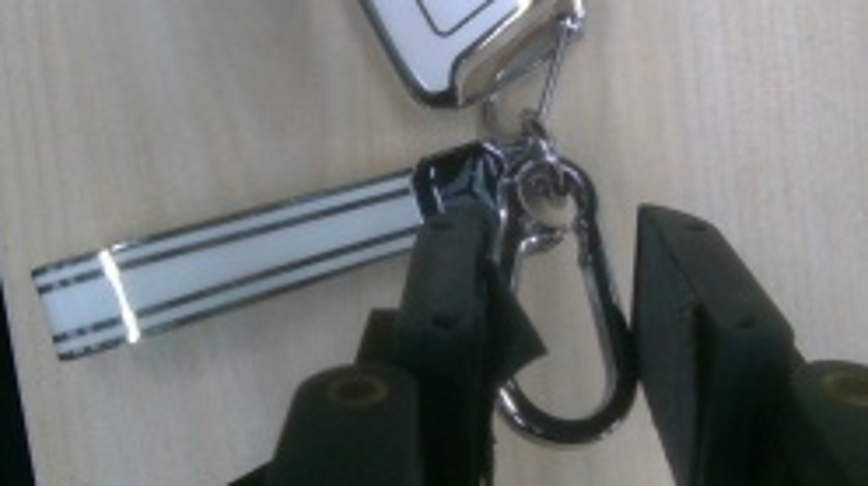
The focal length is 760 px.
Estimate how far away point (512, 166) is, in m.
0.12
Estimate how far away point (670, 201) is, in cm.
14.2
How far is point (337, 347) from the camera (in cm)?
14.9
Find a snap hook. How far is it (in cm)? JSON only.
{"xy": [572, 323], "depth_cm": 14.0}
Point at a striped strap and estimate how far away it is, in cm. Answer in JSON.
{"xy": [225, 263], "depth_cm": 13.8}
